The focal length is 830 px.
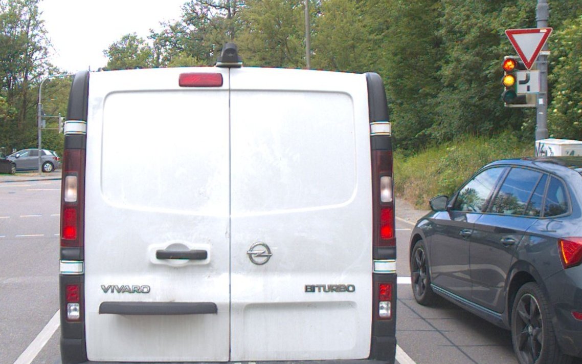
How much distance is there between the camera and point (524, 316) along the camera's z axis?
6143mm

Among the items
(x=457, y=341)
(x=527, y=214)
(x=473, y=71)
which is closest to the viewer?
(x=527, y=214)

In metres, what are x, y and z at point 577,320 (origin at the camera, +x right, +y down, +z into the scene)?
(1.76, 0.81, 5.30)

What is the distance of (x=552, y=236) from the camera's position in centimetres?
573

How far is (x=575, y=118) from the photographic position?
64.8 feet

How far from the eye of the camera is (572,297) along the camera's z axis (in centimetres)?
546

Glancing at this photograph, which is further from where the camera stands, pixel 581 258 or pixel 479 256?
pixel 479 256

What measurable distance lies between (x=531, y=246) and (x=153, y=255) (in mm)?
3037

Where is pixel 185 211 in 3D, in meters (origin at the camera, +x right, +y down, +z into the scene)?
(-0.54, 0.15, 4.25)

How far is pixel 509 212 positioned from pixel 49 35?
61.5m

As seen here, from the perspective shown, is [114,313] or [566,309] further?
[566,309]

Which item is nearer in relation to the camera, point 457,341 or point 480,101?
point 457,341

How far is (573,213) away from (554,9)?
17134 mm

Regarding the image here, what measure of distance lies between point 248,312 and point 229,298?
0.12m

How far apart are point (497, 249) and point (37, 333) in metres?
3.77

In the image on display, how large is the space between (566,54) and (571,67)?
2.24 m

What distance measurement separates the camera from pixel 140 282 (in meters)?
4.23

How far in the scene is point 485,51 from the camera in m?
23.6

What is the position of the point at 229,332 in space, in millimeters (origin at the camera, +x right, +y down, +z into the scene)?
(-312, 724, 4215)

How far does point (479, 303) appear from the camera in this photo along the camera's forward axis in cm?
697

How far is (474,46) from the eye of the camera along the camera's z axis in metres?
26.3

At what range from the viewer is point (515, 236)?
6.25m

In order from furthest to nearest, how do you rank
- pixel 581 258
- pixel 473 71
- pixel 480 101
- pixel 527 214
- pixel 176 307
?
pixel 480 101 > pixel 473 71 > pixel 527 214 > pixel 581 258 > pixel 176 307
